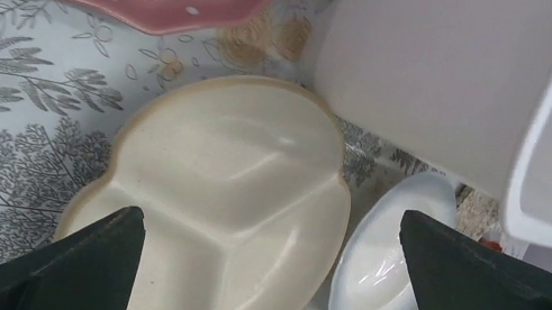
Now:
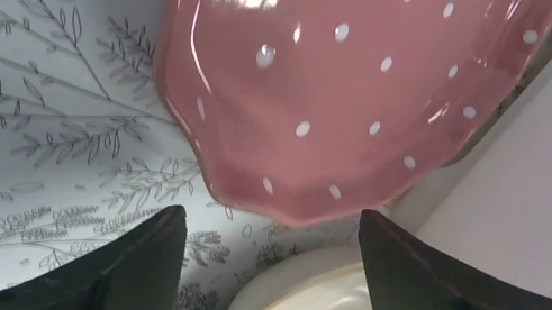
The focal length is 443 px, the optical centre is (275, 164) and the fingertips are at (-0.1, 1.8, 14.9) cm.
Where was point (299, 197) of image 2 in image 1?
[151, 14]
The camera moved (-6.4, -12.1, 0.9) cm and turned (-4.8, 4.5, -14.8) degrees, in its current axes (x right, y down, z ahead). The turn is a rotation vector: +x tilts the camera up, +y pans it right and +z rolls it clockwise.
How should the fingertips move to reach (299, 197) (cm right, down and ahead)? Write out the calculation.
In image 1: (151, 14)
Lens distortion: small
Corrected for the turn = (151, 14) rotated by (4.8, -4.5, 14.8) degrees = (158, -66)
Parallax in y = -66 − 197 = -263 px
Pixels from centre = -66 − 164 = -230 px
Depth = (focal length × move down − pixels from centre × move ahead) ÷ parallax = (443 × (-12.1) − (-230) × 0.9) ÷ (-263) = (-5360.3 − (-207)) ÷ (-263) = -5153.3 ÷ (-263) = 19.6 cm
Right of the camera = (x − centre x) × depth ÷ focal length = (299 − 275) × 19.6 ÷ 443 = 1.1 cm
Down from the camera = (y − centre y) × depth ÷ focal length = (197 − 164) × 19.6 ÷ 443 = 1.5 cm
From the fingertips = (right, down, depth) − fingertips = (1.1, 1.5, 19.6) − (-0.1, 1.8, 14.9) = (1.2, -0.3, 4.7) cm
Would closing now pinch that exact spot? no
